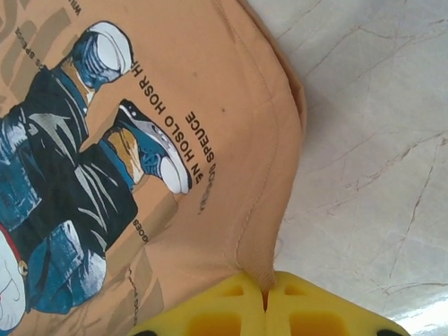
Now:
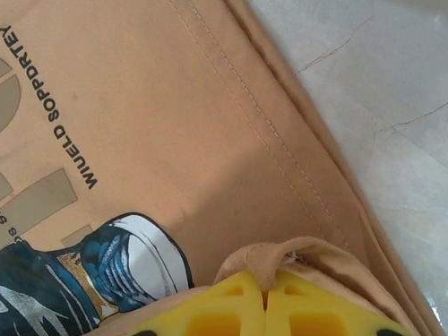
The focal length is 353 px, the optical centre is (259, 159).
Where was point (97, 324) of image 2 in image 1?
[85, 114]
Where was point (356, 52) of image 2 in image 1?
out of view
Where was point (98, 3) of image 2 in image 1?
out of view
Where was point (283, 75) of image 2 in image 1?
out of view
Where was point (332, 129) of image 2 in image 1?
out of view
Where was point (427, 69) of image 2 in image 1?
out of view
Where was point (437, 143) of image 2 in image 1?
out of view
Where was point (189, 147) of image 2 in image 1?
out of view
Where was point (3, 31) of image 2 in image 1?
out of view
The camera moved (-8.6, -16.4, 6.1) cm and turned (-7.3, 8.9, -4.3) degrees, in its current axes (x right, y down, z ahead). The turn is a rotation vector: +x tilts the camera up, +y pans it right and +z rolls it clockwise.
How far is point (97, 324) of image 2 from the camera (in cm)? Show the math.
Match in image 1: (85, 114)
Lens distortion: small
Corrected for the turn = (85, 114) rotated by (7.3, -8.9, 4.3) degrees = (10, 43)
Shift in y = 43 - 324 = -281 px
Pixels from centre = 43 - 159 = -116 px
Depth = (focal length × move down - pixels from centre × move ahead) / shift = (353 × (-16.4) - (-116) × 6.1) / (-281) = (-5789.2 - (-707.6)) / (-281) = -5081.6 / (-281) = 18.1 cm
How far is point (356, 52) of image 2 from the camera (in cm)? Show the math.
Match in image 1: out of view, so can't triangulate
Estimated depth ≈ 11.8 cm
